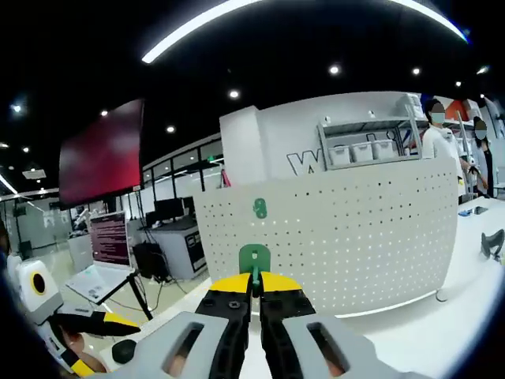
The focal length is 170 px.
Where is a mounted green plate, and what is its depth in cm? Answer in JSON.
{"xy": [259, 208], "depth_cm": 36.6}
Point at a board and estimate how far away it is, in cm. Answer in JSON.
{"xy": [339, 237], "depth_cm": 30.5}
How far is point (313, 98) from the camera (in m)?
2.476
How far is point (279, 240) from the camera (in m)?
0.355
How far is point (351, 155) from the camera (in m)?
1.947
